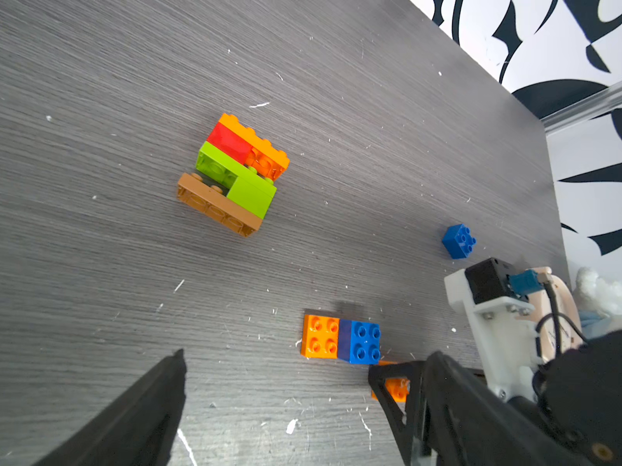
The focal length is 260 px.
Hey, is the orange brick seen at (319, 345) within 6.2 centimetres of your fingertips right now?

no

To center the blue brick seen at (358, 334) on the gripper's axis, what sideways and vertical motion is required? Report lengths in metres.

right by 0.050 metres, down by 0.088 metres

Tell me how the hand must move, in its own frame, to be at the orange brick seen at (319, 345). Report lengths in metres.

right by 0.017 metres, down by 0.098 metres, forward by 0.093 metres

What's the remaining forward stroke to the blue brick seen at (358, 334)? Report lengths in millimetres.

95 millimetres

